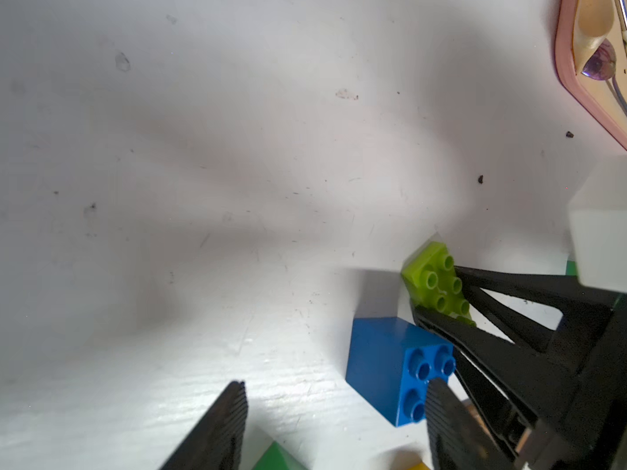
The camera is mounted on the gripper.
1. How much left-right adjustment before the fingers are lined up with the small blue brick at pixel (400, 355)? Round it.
3 cm to the right
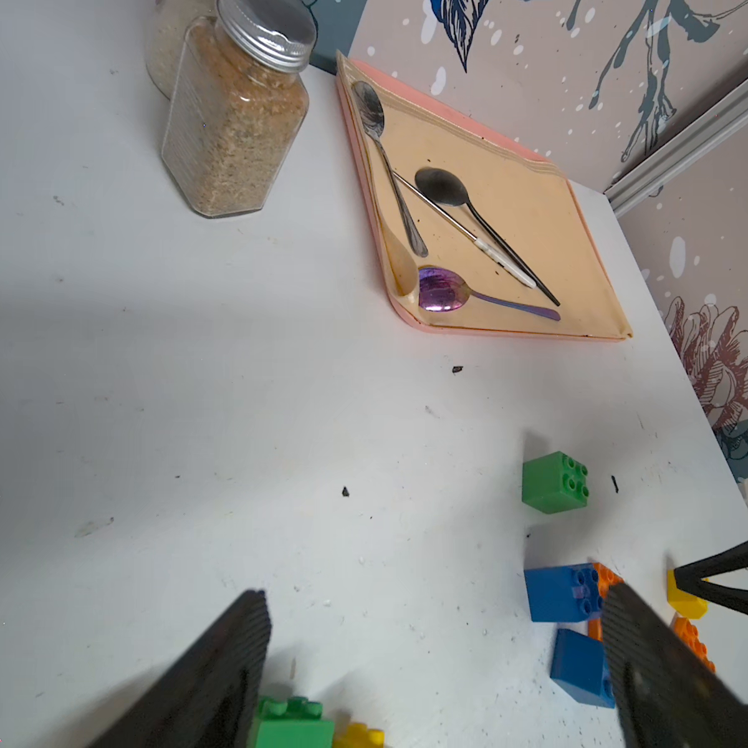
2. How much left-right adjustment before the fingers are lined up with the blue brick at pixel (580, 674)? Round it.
10 cm to the right
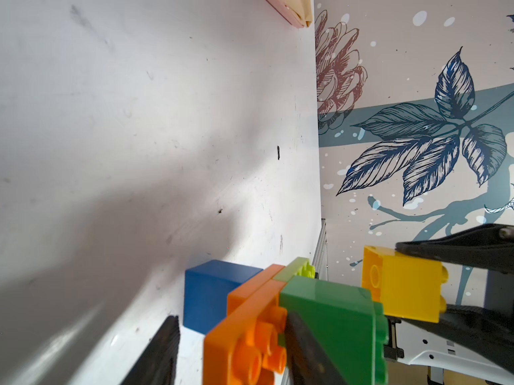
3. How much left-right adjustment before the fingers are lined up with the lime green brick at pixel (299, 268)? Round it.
4 cm to the right
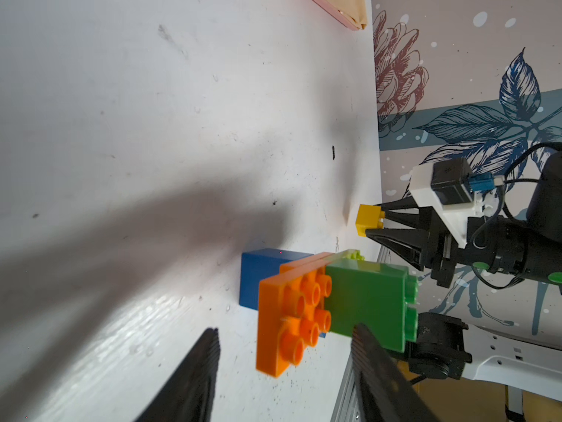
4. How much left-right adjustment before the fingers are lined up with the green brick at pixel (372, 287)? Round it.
4 cm to the right
